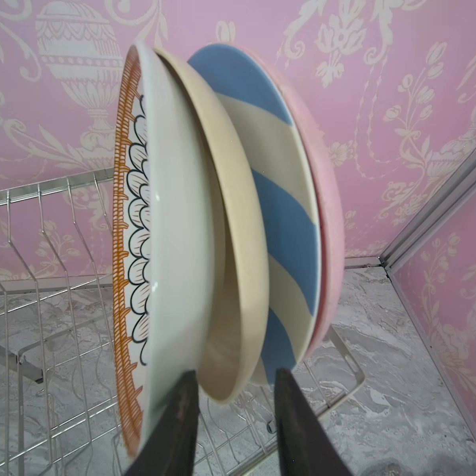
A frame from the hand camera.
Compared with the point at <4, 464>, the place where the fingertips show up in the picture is higher.
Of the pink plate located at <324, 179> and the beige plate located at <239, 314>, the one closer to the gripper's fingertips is the beige plate.
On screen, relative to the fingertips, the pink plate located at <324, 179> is higher.
